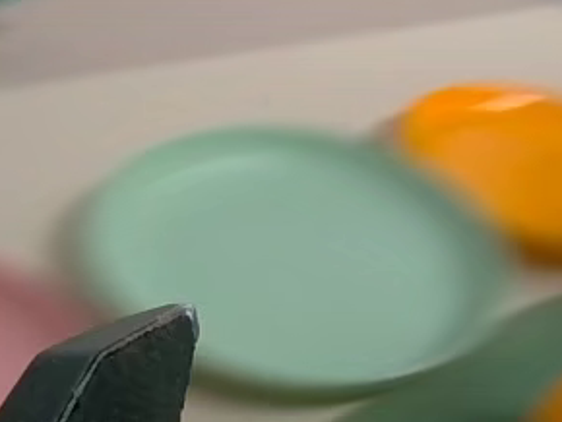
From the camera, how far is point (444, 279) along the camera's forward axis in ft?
1.204

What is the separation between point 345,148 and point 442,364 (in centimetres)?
16.1

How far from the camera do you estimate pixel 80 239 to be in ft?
1.178

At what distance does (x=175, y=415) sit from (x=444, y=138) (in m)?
0.411

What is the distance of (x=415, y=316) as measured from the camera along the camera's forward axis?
1.118 feet

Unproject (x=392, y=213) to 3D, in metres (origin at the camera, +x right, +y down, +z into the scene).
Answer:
(0.060, 0.002, 0.408)

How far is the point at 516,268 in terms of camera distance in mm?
385

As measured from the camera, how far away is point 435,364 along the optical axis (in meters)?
0.313

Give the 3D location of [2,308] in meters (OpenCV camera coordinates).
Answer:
(-0.106, 0.038, 0.311)

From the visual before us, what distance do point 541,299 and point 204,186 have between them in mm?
182

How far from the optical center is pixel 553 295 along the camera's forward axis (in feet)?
1.204

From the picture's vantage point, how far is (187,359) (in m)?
0.101

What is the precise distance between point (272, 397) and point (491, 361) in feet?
0.324

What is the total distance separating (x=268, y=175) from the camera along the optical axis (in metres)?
0.427

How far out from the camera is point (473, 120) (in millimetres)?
510

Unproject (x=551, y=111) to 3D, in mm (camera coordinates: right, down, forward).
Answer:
(192, -72, 531)
